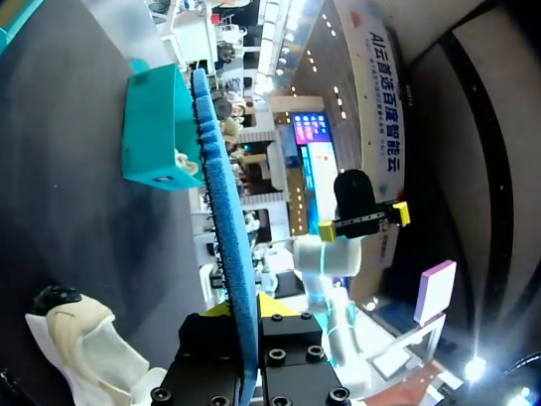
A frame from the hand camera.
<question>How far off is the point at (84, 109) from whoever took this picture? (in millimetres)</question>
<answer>240 millimetres</answer>
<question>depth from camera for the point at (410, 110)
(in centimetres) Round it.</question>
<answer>475 centimetres</answer>
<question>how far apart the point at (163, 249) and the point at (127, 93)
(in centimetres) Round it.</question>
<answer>48 centimetres</answer>
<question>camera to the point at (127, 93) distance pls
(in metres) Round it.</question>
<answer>0.40 metres</answer>
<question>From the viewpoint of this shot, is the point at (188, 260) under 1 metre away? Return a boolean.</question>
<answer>true</answer>
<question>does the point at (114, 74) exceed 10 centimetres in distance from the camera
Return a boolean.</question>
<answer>true</answer>
